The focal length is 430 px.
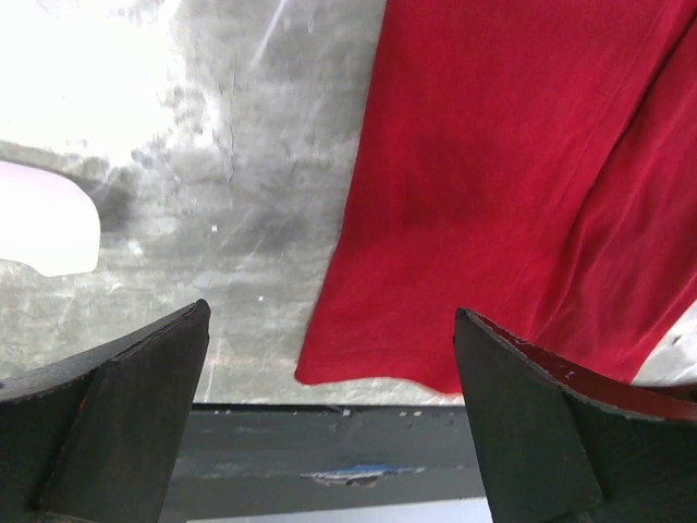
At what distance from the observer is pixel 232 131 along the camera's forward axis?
0.161m

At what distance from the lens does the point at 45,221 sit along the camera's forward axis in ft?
0.521

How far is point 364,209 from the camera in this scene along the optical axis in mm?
185

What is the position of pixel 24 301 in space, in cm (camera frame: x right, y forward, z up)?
(-14.2, 18.6, -1.6)

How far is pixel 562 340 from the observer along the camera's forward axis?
10.35 inches

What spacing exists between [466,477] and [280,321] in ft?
0.781

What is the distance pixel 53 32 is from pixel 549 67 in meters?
0.173

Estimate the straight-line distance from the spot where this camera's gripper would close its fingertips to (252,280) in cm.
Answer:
6.7

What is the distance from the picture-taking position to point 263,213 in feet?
0.600

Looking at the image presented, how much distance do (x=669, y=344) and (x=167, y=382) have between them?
338 millimetres

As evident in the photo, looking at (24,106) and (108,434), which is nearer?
(108,434)

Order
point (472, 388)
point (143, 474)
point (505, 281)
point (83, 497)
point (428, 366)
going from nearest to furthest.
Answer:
1. point (83, 497)
2. point (143, 474)
3. point (472, 388)
4. point (505, 281)
5. point (428, 366)

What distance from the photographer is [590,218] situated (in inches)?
8.27

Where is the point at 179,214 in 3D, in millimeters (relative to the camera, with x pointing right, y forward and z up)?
(-70, 176, 21)

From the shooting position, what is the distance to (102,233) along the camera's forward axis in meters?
0.175

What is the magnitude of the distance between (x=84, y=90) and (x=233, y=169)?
0.056m

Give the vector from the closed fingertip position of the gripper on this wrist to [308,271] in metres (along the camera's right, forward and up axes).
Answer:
(-0.012, 0.056, 0.014)

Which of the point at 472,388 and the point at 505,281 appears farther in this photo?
the point at 505,281

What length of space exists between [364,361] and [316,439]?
0.079m

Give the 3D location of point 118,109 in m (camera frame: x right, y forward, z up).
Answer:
(-0.081, 0.149, 0.055)

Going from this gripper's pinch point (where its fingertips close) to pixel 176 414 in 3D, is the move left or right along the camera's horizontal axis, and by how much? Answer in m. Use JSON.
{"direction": "left", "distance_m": 0.043}

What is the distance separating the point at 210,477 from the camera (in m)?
0.281

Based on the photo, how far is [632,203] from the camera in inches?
8.31

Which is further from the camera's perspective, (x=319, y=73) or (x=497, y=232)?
(x=497, y=232)

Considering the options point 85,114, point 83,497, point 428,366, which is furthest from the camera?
point 428,366

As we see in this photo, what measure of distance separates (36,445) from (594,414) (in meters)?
0.088

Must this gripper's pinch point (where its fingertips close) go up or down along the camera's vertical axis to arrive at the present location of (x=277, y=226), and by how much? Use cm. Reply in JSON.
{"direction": "up", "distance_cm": 3.4}
